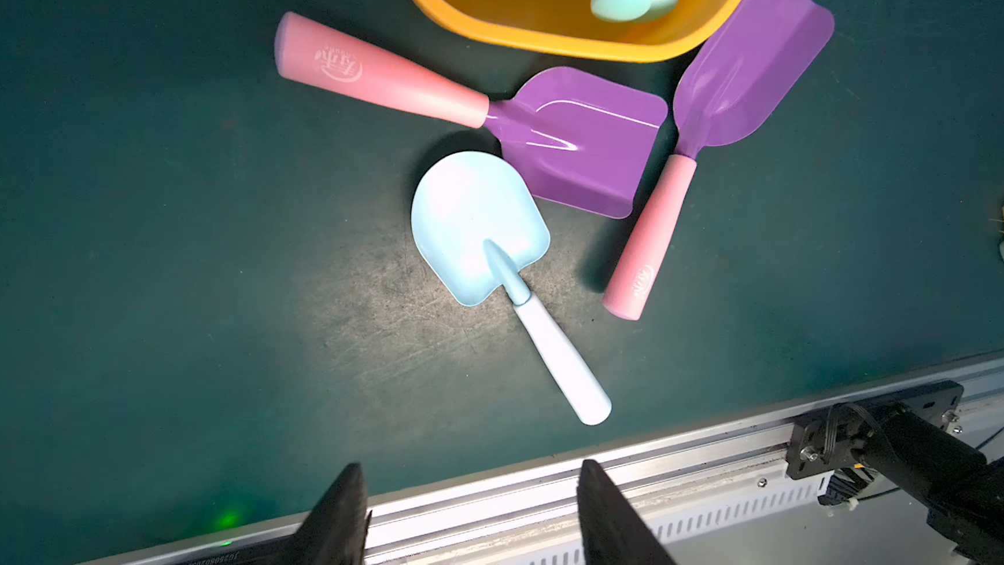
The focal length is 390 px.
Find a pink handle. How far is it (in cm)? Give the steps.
Pixel: (326, 59)
Endpoints: (275, 39), (483, 123)
Apparent size = √((483 - 275)² + (123 - 39)²) = 224 px
True size ≈ 10.4 cm
Depth = focal length × true size / apparent size = 390 × 10.4 / 224 = 18.1 cm
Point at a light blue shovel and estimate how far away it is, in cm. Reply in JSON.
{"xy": [480, 233], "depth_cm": 24.0}
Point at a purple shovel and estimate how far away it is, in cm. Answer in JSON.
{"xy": [750, 62], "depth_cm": 24.0}
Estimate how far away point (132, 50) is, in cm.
18.2
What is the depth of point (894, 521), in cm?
48.9
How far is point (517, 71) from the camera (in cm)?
22.2
